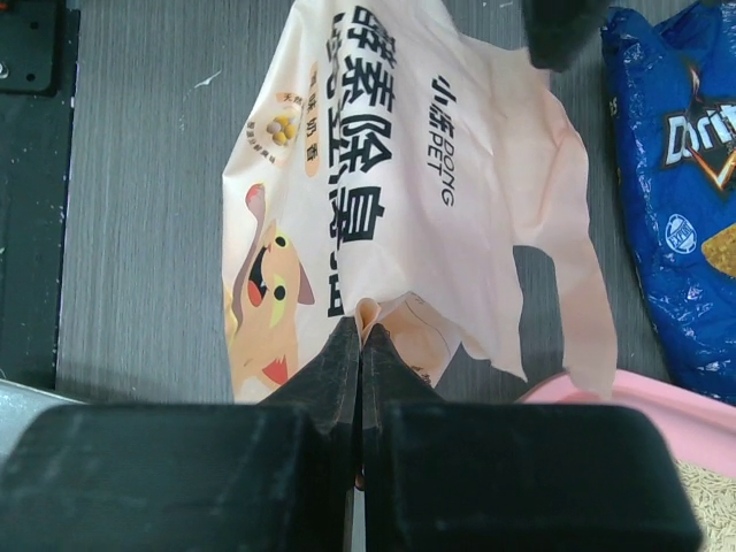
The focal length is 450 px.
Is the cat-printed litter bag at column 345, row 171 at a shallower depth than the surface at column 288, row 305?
yes
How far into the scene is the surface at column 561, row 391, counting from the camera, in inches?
around 10.2in
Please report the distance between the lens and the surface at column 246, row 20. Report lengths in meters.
around 0.349m
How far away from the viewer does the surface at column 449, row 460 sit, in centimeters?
around 3.2cm
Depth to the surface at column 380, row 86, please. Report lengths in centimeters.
around 15.6cm
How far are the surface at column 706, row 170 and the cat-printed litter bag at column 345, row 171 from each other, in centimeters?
around 31.8cm
